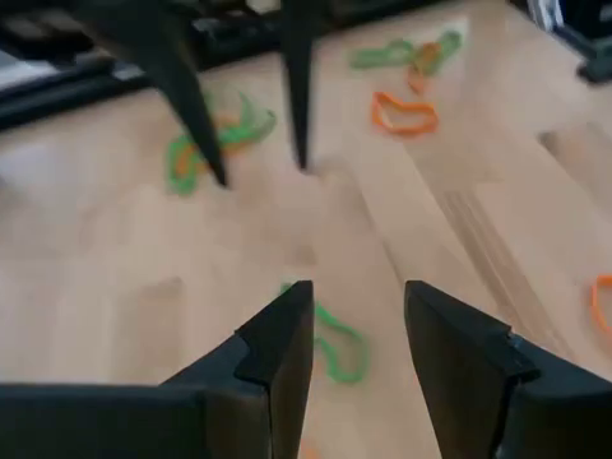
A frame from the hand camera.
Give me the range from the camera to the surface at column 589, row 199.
Roughly 26.1 cm from the viewpoint.
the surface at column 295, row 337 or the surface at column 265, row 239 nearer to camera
The closer one is the surface at column 295, row 337.
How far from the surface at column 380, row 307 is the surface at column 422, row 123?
They're about 17.7 cm apart.
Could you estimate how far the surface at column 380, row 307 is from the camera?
The depth is 24.5 cm.
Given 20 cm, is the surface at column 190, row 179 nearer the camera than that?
No
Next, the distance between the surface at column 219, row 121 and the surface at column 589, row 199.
approx 31.9 cm
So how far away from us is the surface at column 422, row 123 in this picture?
34.4 cm or so.
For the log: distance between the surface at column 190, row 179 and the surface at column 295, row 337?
About 30.9 cm, straight-line.
